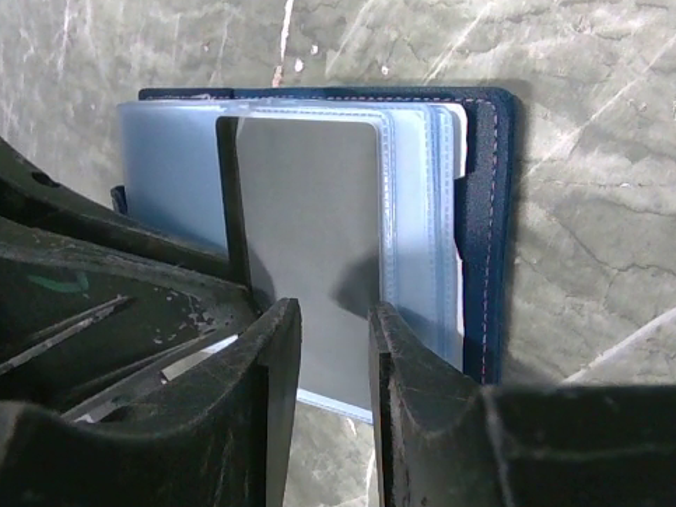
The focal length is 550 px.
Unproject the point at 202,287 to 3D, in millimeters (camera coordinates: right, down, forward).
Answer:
(-41, 10, 168)

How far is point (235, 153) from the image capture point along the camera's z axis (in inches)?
6.49

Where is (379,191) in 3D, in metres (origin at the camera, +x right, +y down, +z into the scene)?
(0.011, -0.016, 0.139)

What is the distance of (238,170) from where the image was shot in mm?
167

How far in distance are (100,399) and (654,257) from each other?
0.156 meters

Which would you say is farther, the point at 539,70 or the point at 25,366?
the point at 25,366

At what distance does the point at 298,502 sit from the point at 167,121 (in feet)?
0.525

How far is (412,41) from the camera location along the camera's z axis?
13.7 centimetres

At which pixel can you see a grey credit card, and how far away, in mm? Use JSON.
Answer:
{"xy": [311, 206], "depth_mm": 155}

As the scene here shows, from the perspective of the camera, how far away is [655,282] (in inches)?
4.22

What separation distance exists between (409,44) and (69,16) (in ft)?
0.773

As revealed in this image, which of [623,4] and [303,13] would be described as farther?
[303,13]

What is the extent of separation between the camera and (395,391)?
8.5 cm

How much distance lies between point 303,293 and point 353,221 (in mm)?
33

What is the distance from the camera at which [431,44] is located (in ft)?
0.436

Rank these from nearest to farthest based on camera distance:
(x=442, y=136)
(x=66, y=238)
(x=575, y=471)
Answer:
1. (x=575, y=471)
2. (x=442, y=136)
3. (x=66, y=238)

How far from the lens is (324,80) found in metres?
0.163

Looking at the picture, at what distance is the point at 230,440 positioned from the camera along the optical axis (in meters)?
0.073
